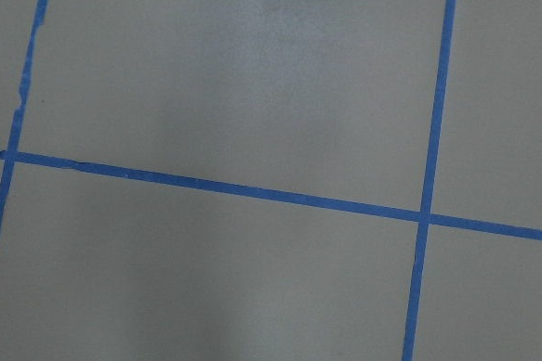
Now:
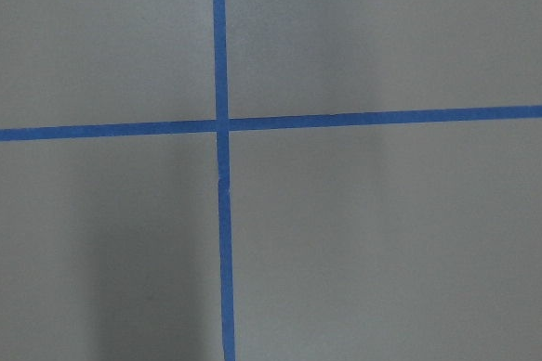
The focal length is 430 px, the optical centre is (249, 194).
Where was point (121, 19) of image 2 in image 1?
[352, 111]
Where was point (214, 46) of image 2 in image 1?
[426, 149]
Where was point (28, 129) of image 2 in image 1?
[257, 188]
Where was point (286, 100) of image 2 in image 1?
[479, 206]
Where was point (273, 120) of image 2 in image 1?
[466, 221]
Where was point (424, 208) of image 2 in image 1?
out of view
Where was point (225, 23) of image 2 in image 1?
[438, 132]
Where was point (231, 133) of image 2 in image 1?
[429, 224]
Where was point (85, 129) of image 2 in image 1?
[306, 197]
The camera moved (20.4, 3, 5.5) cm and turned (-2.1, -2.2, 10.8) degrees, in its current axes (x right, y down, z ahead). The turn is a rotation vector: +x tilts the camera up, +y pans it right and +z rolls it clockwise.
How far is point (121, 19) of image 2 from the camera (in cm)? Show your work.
Same point in image 1: (352, 111)
Lens distortion: small
Without the rotation = (352, 111) rotated by (2.1, 2.2, -10.8) degrees = (351, 74)
Shift in x = 351 - 121 = 230 px
Pixels from centre = 351 - 249 = 102 px
Depth = (focal length * move right - pixels from centre * move ahead) / shift = (430 * 20.4 - 102 * 5.5) / 230 = (8772 - 561) / 230 = 8211 / 230 = 35.7 cm
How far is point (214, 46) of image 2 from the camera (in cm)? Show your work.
Same point in image 1: (426, 149)
Lens distortion: small
Without the rotation = (426, 149) rotated by (2.1, 2.2, -10.8) degrees = (433, 97)
Shift in x = 433 - 214 = 219 px
Pixels from centre = 433 - 249 = 184 px
Depth = (focal length * move right - pixels from centre * move ahead) / shift = (430 * 20.4 - 184 * 5.5) / 219 = (8772 - 1012) / 219 = 7760 / 219 = 35.4 cm
